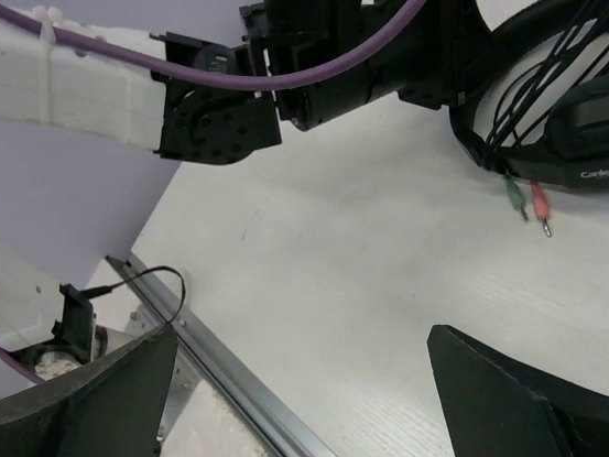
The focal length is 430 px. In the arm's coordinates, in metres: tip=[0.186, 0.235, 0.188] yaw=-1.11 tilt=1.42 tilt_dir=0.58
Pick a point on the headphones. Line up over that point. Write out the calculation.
Headphones: pixel (595, 143)
Going straight down, the gripper lands at: (489, 423)
Gap right in the image ≈ 0.112 m
Gap up in the image ≈ 0.129 m
Image right, in the arm's axes = (cos(yaw), sin(yaw)) = (cos(-1.11), sin(-1.11)) = (0.445, -0.896)
Image up, in the arm's axes = (-sin(yaw), cos(yaw)) = (0.896, 0.445)
Move = gap right · image right + gap up · image up = 0.112 · (0.445, -0.896) + 0.129 · (0.896, 0.445) = (0.165, -0.043) m
Target = tip + move = (0.186, 0.235) + (0.165, -0.043) = (0.351, 0.192) m
Length of the move = √(0.165² + (-0.043)²) = 0.171 m
Lined up to begin with (within 0.02 m)? 0.171 ≥ 0.02, so no
